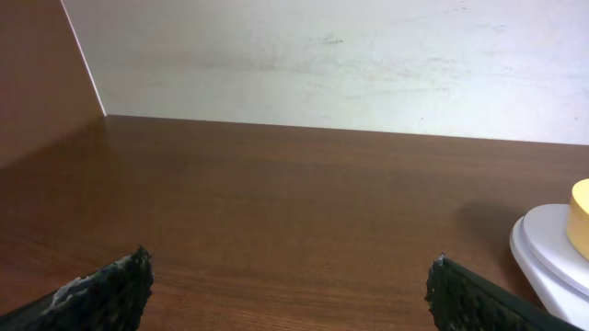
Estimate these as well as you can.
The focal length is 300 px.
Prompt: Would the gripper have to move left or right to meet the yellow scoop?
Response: right

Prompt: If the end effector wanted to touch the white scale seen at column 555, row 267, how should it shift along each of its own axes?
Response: Right 233 millimeters, then down 126 millimeters, then forward 128 millimeters

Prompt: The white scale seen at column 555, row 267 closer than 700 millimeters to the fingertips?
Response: Yes

